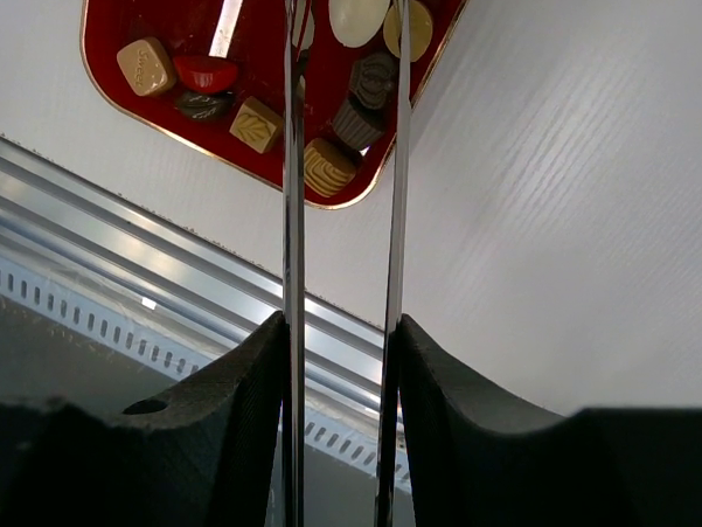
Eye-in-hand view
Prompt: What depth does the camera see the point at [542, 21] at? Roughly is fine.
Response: 206 mm

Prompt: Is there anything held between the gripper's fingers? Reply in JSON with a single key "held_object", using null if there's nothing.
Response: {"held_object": null}

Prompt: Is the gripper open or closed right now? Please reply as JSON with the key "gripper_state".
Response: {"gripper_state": "open"}

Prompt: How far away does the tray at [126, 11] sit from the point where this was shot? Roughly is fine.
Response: 233 mm

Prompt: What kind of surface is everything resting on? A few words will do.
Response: A white, faintly wood-grained tabletop

